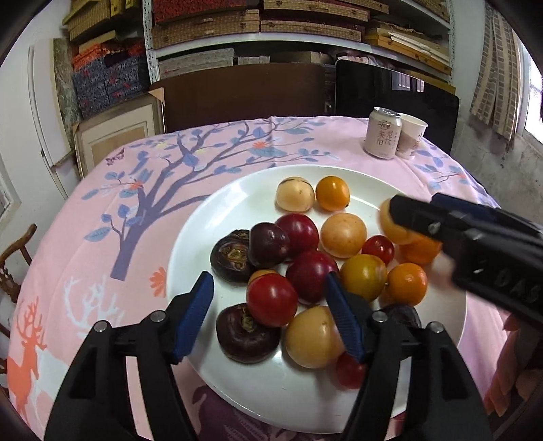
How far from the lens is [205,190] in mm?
265

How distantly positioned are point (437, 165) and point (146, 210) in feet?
1.739

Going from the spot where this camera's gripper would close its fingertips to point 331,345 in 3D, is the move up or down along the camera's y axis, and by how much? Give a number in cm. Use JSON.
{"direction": "down", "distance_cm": 3.2}

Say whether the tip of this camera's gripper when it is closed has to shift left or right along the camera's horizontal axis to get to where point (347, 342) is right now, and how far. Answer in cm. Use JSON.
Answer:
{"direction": "right", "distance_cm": 3.4}

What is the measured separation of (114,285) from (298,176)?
236 millimetres

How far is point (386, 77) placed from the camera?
0.748 meters

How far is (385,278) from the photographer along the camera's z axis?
0.131m

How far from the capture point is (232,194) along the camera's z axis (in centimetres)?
21.0

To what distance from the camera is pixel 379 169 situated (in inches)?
12.19

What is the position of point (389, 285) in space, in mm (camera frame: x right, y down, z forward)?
(90, 46, 132)

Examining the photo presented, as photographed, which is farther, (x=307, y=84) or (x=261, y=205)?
(x=307, y=84)

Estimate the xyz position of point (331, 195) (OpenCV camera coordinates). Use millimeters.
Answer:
(63, -29, 202)

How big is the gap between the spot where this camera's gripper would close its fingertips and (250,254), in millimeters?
21

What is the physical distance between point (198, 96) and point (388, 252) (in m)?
1.047

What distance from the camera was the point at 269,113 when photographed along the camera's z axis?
0.947 m

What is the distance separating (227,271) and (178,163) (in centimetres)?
25.6

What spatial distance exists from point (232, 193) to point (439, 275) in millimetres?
224

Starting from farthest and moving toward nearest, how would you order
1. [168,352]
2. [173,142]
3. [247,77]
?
1. [247,77]
2. [173,142]
3. [168,352]

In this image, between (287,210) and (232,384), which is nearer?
(232,384)

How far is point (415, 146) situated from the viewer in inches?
12.62

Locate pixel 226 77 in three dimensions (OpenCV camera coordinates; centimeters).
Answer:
(-19.9, -70.4, 81.3)

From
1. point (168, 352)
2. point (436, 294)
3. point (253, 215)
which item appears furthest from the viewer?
point (253, 215)

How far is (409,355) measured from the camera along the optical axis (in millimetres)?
57

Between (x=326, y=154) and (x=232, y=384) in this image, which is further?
(x=326, y=154)

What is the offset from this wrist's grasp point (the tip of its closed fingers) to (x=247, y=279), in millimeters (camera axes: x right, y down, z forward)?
(-15, 7, 20)

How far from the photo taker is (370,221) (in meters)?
0.210

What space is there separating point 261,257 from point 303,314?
0.156 ft
